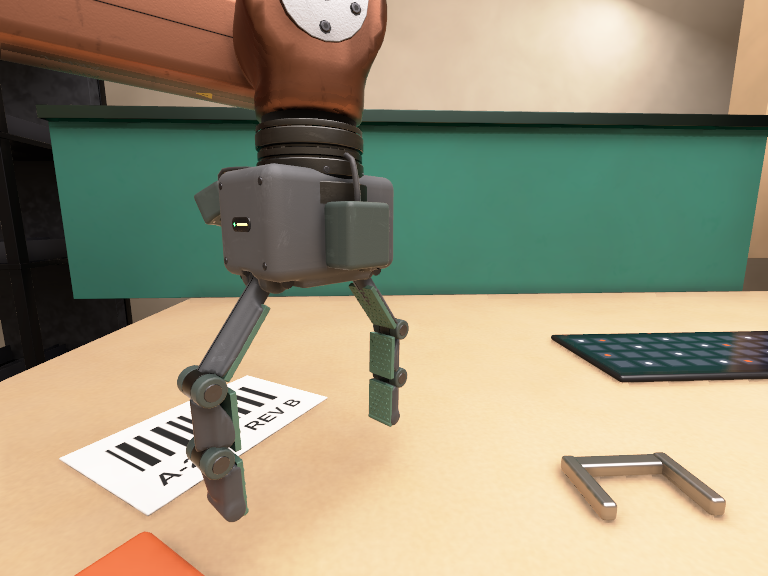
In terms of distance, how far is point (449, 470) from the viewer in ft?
1.00

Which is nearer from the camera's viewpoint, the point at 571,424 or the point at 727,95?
the point at 571,424

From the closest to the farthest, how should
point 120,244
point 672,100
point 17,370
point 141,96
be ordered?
point 120,244 → point 17,370 → point 141,96 → point 672,100

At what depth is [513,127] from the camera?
0.98 m

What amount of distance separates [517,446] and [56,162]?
1.19 metres

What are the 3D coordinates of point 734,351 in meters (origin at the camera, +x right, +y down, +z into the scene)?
(0.513, 0.093, 0.553)

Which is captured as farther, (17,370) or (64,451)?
(17,370)

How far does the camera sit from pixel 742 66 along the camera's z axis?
1.33 metres

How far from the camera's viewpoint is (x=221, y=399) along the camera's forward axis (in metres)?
0.19

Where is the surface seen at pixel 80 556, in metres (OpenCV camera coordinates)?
(-0.182, 0.161, 0.226)

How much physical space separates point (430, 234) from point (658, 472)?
77.6 cm

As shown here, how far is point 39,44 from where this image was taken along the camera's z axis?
20.4 centimetres

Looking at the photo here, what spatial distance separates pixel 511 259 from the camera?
1035 millimetres

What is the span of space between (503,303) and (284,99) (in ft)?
2.71

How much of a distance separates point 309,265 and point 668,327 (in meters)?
0.78

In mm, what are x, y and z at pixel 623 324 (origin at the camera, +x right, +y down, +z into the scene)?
(468, 71, 737)

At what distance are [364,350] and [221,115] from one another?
2.297 feet

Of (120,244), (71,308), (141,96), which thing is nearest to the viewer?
(120,244)

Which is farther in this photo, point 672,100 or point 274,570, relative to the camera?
point 672,100

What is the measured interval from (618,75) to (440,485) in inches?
95.98

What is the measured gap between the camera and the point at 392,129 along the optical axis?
96.0 cm

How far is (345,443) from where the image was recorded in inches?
13.44

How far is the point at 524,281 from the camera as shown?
3.436 ft
